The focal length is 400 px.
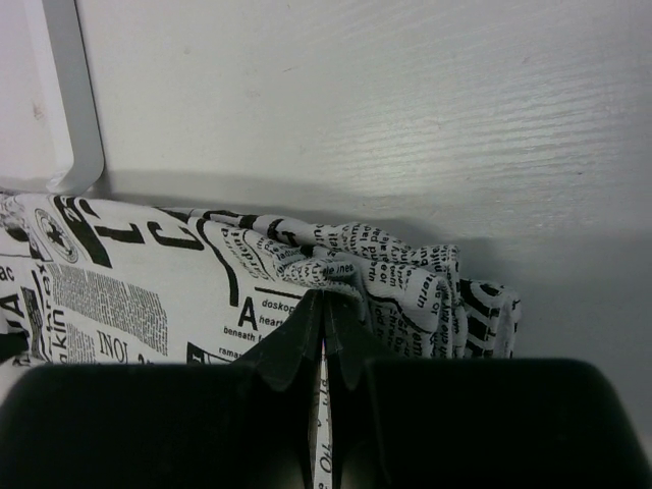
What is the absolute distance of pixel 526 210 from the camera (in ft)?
0.405

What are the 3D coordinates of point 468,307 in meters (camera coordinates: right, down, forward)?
(0.046, 0.020, 0.127)

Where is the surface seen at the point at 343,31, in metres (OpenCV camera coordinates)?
(0.008, -0.080, 0.150)

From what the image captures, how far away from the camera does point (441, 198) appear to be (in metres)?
0.139

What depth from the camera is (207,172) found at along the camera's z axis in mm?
209

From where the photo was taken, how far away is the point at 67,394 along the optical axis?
1.27 inches

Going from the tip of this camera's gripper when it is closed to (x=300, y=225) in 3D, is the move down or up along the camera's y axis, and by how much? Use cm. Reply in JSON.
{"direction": "up", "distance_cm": 2.7}

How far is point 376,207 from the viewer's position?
154 mm

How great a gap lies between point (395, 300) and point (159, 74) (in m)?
0.183

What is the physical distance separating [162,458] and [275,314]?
145mm

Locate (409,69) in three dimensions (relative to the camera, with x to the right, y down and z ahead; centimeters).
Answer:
(3.0, -6.0, 13.8)

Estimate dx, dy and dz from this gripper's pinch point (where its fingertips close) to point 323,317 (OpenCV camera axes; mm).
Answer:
(0, 1, -29)

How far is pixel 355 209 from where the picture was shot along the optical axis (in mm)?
160

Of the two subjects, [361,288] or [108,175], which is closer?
[361,288]

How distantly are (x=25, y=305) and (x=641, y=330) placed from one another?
47.6 cm

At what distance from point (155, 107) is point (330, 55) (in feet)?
0.401

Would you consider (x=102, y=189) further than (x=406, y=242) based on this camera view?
Yes

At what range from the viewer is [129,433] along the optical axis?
3.0 centimetres

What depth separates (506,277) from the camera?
13.0 centimetres

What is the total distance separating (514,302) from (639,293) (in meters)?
0.032

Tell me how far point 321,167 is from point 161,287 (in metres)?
0.125

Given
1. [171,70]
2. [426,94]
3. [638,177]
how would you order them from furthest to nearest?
[171,70] → [426,94] → [638,177]

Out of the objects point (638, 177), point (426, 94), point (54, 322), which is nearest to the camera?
point (638, 177)

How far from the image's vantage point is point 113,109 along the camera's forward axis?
0.254 m

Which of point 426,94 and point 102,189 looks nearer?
point 426,94

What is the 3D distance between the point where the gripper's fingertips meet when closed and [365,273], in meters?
0.020

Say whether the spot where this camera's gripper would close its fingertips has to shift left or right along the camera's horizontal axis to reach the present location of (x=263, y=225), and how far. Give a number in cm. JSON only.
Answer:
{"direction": "left", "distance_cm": 2.4}
